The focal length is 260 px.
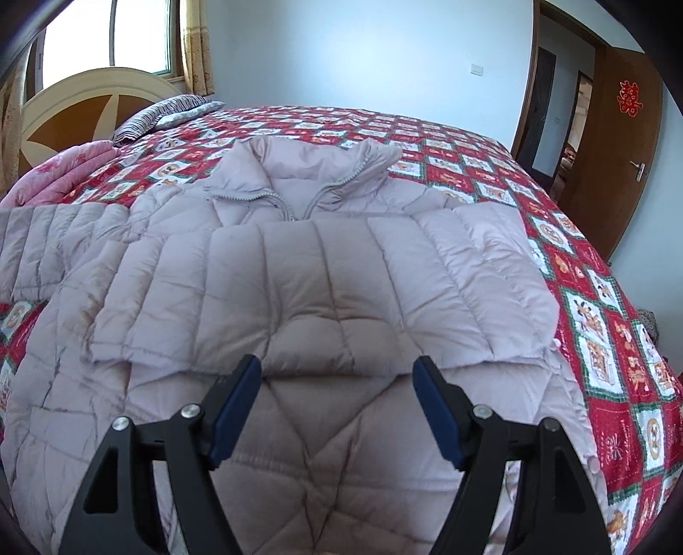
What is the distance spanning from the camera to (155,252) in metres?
0.171

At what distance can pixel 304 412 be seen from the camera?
0.121 m

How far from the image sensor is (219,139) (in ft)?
1.900

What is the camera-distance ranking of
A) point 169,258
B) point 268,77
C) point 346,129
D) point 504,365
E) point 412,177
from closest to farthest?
1. point 504,365
2. point 169,258
3. point 412,177
4. point 346,129
5. point 268,77

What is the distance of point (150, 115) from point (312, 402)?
144.8 cm

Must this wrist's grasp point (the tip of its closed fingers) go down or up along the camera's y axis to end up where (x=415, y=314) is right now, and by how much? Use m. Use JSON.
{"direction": "up", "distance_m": 0.022}

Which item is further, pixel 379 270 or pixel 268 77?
pixel 268 77

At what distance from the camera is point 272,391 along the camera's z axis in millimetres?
127

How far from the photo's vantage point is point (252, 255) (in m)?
0.184

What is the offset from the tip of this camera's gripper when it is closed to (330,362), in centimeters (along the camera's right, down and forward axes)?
(-0.3, 0.0, 0.2)

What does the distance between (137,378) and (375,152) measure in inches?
11.62

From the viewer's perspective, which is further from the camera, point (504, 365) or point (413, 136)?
point (413, 136)

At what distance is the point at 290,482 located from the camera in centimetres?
9.8

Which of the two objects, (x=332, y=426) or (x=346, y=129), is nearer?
(x=332, y=426)

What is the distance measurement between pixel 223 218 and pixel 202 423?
21.7 centimetres

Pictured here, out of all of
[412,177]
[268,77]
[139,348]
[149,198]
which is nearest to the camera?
[139,348]

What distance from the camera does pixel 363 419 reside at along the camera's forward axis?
12.1 cm

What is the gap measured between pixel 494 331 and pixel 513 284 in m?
0.051

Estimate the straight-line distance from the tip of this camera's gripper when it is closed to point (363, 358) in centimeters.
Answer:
1.5

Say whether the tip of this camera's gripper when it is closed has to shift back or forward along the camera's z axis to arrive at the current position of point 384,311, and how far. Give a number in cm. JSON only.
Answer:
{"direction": "forward", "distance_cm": 2.7}

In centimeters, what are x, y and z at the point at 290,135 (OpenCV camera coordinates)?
(-10.8, -38.7, 56.1)

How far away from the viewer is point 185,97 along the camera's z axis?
0.967m

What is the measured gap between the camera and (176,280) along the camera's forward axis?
14.9 cm

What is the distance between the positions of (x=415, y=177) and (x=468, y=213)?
0.204m

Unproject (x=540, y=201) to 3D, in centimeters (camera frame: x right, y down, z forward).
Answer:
(44.2, -19.2, 40.6)

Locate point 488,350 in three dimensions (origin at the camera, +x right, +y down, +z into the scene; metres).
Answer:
(0.090, 0.034, 0.130)

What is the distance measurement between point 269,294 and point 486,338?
13.8cm
